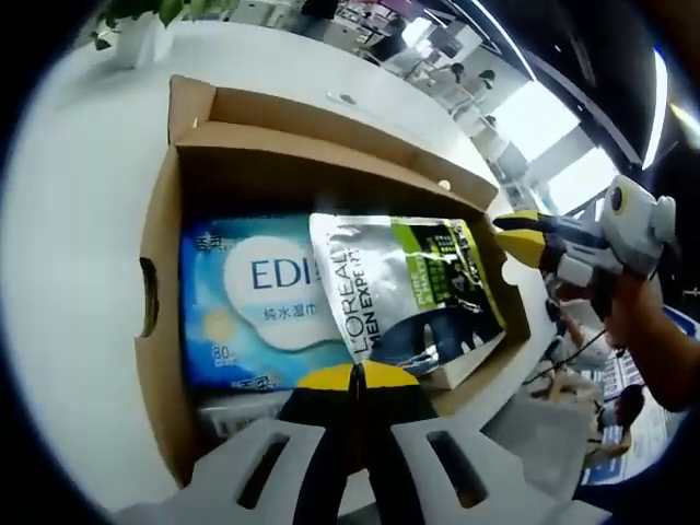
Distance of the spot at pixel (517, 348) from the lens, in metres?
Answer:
approx. 0.172 metres
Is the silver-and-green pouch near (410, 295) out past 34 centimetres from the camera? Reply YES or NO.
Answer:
NO
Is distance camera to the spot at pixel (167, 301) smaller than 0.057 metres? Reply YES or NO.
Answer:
NO
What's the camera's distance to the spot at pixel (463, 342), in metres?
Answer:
approx. 0.157 metres
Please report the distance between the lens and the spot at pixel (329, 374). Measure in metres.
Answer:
approx. 0.092 metres
